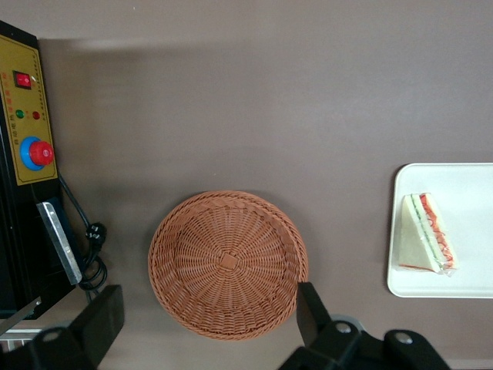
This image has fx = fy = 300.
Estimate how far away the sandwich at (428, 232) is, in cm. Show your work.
True size ≈ 13.9 cm
Edges: (428, 193), (428, 270)
Apparent size = 270 - 193 = 77 px
Distance = focal length × true size / apparent size = 300 × 13.9 / 77 = 54.2 cm
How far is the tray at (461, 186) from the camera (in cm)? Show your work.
True size ≈ 26.6 cm
Edges: (440, 163), (440, 297)
Apparent size = 297 - 163 = 134 px
Distance = focal length × true size / apparent size = 300 × 26.6 / 134 = 59.6 cm
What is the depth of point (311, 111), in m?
0.54
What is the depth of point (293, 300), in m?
0.55
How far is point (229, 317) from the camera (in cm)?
59.2
